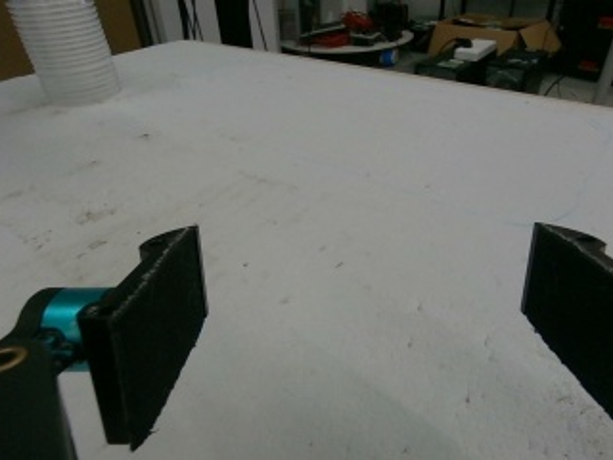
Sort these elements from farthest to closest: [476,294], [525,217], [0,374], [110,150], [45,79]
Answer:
[45,79]
[110,150]
[525,217]
[476,294]
[0,374]

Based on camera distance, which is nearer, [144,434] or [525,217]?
[144,434]

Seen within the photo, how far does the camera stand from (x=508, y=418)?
0.126 m

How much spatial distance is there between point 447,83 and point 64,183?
33.1 centimetres

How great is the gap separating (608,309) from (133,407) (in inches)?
3.26

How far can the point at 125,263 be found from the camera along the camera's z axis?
0.201m

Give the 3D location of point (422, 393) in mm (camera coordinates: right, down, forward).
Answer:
(38, 54, 135)

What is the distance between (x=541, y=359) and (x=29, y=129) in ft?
1.331

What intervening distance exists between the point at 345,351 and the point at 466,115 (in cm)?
24.3

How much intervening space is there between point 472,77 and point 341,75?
3.009 feet

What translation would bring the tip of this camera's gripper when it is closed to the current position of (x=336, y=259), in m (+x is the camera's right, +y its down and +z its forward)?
(0.002, 0.005, 0.082)

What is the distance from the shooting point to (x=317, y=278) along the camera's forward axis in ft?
0.604

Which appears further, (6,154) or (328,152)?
(6,154)

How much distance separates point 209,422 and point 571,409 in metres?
0.114

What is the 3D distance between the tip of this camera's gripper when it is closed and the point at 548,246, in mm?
47

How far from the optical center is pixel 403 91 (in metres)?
0.378

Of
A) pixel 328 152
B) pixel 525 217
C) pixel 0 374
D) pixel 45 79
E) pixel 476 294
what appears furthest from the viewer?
pixel 45 79

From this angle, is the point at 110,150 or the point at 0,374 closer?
the point at 0,374

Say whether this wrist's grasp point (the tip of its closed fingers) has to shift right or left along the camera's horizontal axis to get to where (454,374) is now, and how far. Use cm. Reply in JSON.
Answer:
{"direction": "right", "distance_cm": 3.8}

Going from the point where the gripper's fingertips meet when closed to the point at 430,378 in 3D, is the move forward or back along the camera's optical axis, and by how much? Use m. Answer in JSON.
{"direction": "forward", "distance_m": 0.027}

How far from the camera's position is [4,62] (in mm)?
1018

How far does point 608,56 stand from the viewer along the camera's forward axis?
1364 mm

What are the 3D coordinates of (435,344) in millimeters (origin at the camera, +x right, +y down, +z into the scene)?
(48, 42, 151)

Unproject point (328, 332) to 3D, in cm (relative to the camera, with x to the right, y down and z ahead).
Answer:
(0.9, 3.9, 15.9)

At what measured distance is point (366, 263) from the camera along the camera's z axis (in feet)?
0.622

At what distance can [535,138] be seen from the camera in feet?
0.924

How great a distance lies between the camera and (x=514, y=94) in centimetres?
35.4
